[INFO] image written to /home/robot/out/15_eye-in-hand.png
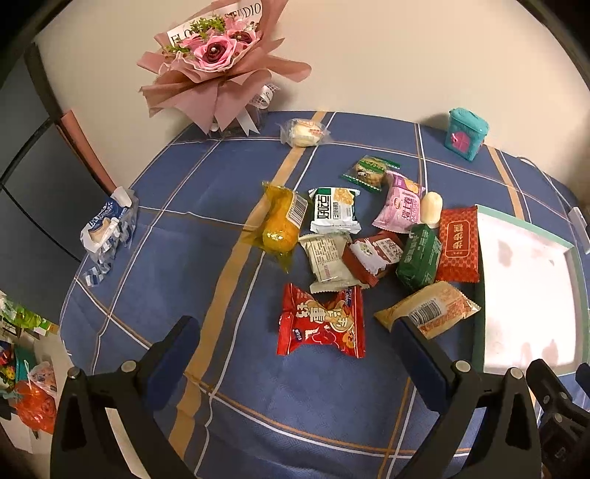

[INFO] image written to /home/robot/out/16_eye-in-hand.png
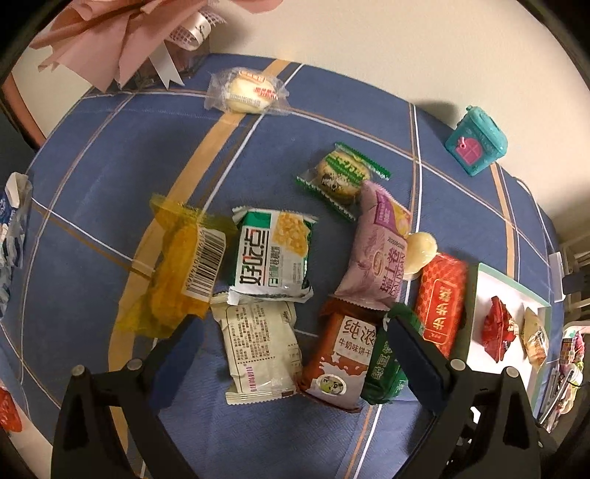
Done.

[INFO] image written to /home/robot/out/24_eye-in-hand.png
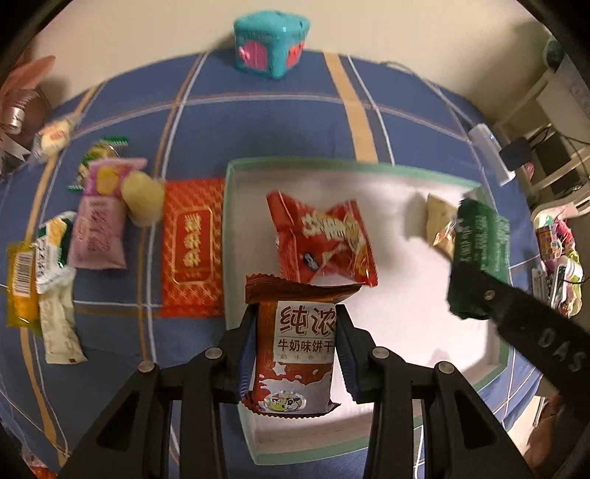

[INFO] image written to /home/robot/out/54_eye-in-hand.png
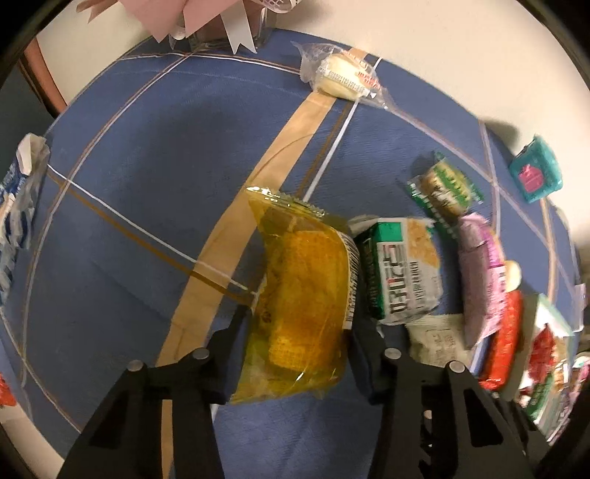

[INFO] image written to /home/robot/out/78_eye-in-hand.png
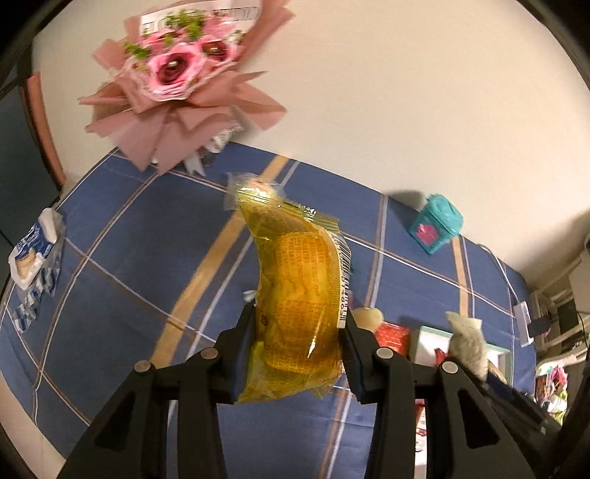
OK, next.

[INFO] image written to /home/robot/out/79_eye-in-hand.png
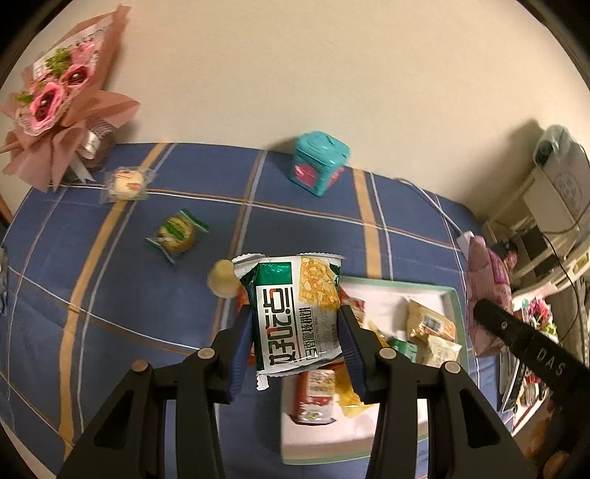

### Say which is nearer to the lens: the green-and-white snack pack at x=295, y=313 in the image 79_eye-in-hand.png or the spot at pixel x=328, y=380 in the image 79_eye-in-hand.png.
the green-and-white snack pack at x=295, y=313 in the image 79_eye-in-hand.png

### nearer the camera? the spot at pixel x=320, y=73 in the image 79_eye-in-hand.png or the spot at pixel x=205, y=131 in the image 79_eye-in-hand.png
the spot at pixel x=320, y=73 in the image 79_eye-in-hand.png

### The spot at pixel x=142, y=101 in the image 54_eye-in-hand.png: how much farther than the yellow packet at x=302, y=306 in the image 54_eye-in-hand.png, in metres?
0.069 m

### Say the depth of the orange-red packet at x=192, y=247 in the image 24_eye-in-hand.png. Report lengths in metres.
0.159 m

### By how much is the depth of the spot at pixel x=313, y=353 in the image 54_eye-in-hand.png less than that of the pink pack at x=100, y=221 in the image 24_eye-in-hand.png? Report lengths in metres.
0.038 m

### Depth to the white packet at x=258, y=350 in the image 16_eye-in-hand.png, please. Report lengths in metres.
0.145 m

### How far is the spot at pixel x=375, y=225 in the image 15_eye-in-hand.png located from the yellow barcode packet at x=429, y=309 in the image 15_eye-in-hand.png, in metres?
0.122 m

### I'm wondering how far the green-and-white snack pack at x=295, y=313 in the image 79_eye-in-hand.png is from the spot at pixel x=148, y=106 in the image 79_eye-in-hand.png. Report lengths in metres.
0.488 m

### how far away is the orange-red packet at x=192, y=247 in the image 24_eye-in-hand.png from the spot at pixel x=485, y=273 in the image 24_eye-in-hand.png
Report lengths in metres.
0.195 m

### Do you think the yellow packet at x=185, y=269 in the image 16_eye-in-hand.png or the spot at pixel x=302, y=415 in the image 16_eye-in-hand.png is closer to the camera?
the yellow packet at x=185, y=269 in the image 16_eye-in-hand.png

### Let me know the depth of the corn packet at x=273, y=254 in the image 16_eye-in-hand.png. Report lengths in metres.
0.158 m

